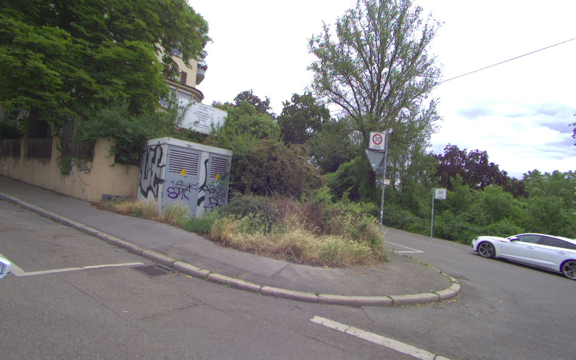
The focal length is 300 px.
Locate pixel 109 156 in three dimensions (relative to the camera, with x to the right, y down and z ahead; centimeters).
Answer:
(-616, -104, 1013)

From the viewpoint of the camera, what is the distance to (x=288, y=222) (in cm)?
801

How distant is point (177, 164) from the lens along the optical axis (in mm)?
9652

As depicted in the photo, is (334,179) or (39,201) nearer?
(39,201)

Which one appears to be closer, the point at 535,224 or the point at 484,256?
the point at 484,256

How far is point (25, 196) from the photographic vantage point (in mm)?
9992

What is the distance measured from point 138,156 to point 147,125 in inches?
54.1

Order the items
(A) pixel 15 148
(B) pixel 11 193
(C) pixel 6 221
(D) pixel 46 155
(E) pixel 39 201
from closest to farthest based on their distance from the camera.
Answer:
(C) pixel 6 221
(E) pixel 39 201
(B) pixel 11 193
(D) pixel 46 155
(A) pixel 15 148

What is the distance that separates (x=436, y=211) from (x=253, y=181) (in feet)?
52.4

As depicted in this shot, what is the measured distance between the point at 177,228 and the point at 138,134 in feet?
13.9

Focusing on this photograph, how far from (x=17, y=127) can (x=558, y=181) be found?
7067 cm

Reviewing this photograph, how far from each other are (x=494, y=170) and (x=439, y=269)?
98.4 ft

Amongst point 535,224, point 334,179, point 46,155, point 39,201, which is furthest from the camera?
point 334,179

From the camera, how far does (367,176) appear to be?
25582 mm

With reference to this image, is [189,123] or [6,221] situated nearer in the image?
[6,221]

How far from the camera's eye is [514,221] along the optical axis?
53.7ft

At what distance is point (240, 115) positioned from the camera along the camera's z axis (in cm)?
1407

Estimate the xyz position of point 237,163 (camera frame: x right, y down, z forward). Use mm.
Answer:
(-1973, -920, 11246)

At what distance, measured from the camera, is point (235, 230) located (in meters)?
7.15

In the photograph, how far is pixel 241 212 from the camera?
7.76 metres

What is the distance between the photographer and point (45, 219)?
7851mm

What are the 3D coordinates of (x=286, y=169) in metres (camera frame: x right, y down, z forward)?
(-0.10, -0.64, 10.47)

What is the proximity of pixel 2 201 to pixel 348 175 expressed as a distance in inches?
1023
